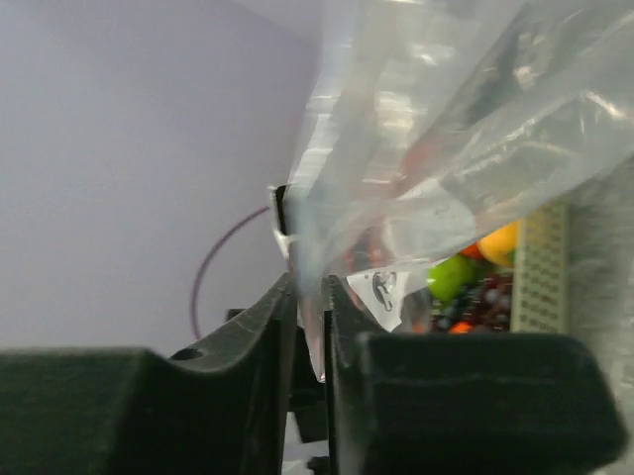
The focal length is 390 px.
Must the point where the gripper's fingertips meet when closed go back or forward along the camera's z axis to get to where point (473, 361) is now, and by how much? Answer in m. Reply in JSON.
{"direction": "back", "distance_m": 0.116}

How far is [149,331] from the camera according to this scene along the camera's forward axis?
0.709 m

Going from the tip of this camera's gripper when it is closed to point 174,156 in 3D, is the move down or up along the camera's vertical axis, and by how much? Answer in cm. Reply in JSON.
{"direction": "up", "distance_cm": 16.5}

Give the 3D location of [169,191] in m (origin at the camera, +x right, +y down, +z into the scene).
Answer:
(-0.291, -0.081, 0.731)

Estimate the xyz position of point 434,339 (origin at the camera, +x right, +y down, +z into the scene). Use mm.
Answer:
(10, 10, 35)

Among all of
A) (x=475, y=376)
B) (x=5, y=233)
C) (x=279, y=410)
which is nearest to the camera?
(x=475, y=376)

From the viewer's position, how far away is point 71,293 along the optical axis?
66.4 cm

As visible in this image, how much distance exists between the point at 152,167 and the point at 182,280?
218 millimetres

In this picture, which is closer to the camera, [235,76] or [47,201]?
[47,201]

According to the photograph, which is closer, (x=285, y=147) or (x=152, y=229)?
(x=152, y=229)

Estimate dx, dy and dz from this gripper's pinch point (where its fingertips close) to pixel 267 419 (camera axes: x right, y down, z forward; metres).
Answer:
(-0.008, 0.021, -0.071)

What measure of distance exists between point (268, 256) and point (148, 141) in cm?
31.5

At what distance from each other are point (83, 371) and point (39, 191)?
782 mm

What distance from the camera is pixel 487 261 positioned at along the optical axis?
53.3 centimetres

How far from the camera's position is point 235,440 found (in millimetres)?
60

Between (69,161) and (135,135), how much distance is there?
0.118 m

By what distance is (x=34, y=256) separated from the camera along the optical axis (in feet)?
2.118

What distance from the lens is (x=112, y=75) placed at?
0.705m

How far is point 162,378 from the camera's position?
0.038 m

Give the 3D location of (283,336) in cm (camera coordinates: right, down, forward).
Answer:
(-1.1, 2.8, 10.8)

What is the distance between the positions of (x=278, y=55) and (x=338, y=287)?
2.609 ft

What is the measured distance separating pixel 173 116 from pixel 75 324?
0.412 m

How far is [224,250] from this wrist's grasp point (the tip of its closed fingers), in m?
0.638

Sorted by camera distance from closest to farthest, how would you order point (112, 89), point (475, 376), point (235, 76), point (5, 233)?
point (475, 376)
point (5, 233)
point (112, 89)
point (235, 76)

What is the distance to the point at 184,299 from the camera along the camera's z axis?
73.2cm

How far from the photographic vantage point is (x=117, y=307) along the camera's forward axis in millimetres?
690

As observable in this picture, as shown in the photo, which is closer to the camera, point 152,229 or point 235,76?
point 152,229
